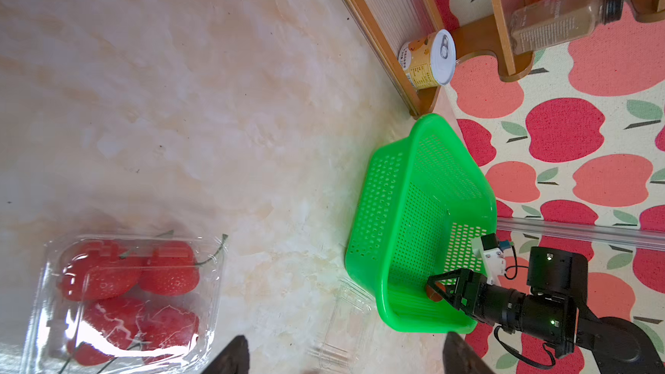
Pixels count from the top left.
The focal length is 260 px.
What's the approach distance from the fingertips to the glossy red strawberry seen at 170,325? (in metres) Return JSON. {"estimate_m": 0.068}
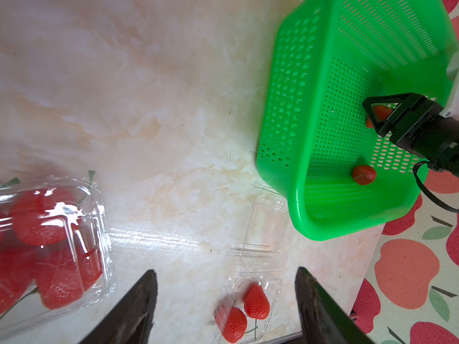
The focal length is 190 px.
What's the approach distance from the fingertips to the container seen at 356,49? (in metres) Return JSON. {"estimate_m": 0.268}
